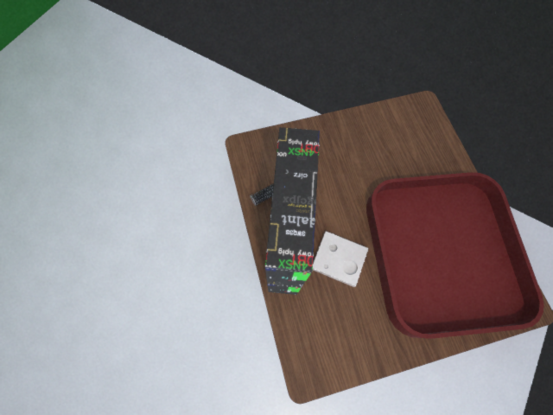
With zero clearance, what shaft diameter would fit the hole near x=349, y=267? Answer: 2.3 cm.
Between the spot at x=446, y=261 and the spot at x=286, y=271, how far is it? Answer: 32.5 cm.
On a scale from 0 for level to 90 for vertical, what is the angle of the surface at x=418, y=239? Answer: 0°.
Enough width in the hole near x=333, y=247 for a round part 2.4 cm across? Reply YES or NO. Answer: NO.
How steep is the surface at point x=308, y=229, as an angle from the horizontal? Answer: 0°.
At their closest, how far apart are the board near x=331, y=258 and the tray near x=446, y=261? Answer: 1.2 cm.
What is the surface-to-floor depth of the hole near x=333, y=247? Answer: 0.7 cm.
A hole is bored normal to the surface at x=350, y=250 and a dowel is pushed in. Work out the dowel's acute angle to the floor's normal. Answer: 0°.
